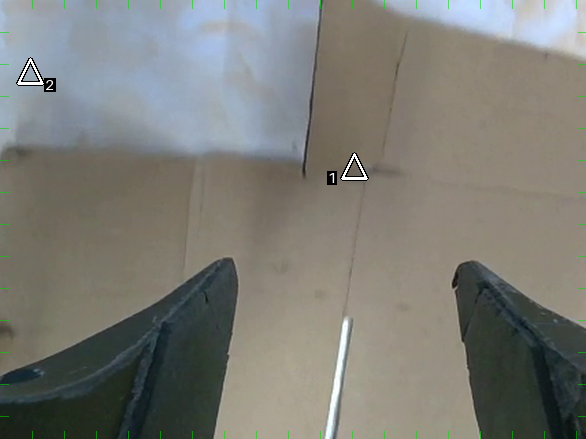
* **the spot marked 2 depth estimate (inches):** 7.0
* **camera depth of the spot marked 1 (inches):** 8.1
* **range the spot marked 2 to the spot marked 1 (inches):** 4.5
